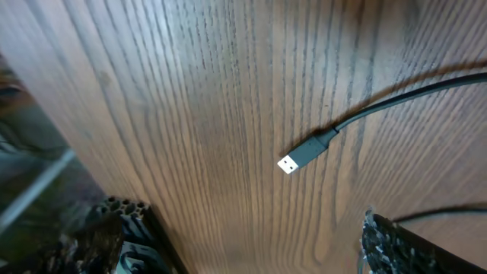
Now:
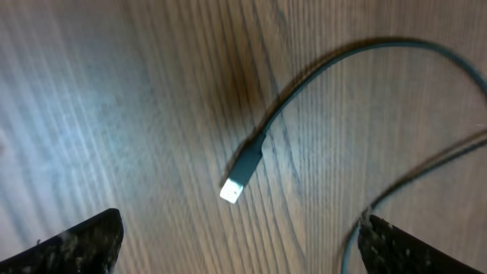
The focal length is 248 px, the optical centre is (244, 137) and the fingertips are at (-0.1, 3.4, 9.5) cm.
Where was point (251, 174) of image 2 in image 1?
[311, 159]
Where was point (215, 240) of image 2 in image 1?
[263, 189]
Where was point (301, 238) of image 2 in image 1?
[339, 212]
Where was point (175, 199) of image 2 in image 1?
[237, 153]
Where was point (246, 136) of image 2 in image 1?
[318, 124]
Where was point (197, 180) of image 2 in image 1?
[260, 145]
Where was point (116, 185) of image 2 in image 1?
[192, 130]
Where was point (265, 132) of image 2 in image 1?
[339, 128]
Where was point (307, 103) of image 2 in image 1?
[400, 112]
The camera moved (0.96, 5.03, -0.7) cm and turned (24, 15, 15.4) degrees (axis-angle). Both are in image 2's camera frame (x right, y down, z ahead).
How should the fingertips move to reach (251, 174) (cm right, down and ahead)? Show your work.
Match in image 1: (311, 159)
Lens distortion: small
Without the rotation = (311, 159) rotated by (-24, -15, -15.4) degrees = (267, 258)
Shift in y = 258 - 174 = 84 px
Pixels from centre = 258 - 137 = 121 px
Depth = (focal length · move down - pixels from centre · move ahead) / shift = (248 · 5.03 - 121 · (-0.7)) / 84 = (1247.44 - (-84.7)) / 84 = 1332.14 / 84 = 15.9 cm
Right of the camera = (x - centre x) · depth / focal length = (251 - 244) · 15.9 / 248 = 0.4 cm
Down from the camera = (y - centre y) · depth / focal length = (174 - 137) · 15.9 / 248 = 2.4 cm
Offset = (right, down, depth) - fingertips = (0.4, 2.4, 15.9) - (-0.1, 3.4, 9.5) = (0.5, -1.0, 6.4) cm
Between the fingers? no
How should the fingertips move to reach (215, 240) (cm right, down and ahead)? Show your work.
Match in image 1: (263, 189)
Lens distortion: small
Without the rotation = (263, 189) rotated by (-24, -15, -15.4) degrees = (227, 317)
Shift in y = 317 - 240 = 77 px
Pixels from centre = 317 - 137 = 180 px
Depth = (focal length · move down - pixels from centre · move ahead) / shift = (248 · 5.03 - 180 · (-0.7)) / 77 = (1247.44 - (-126)) / 77 = 1373.44 / 77 = 17.8 cm
Right of the camera = (x - centre x) · depth / focal length = (215 - 244) · 17.8 / 248 = -2.1 cm
Down from the camera = (y - centre y) · depth / focal length = (240 - 137) · 17.8 / 248 = 7.4 cm
Offset = (right, down, depth) - fingertips = (-2.1, 7.4, 17.8) - (-0.1, 3.4, 9.5) = (-2.0, 4.0, 8.3) cm
Between the fingers? no
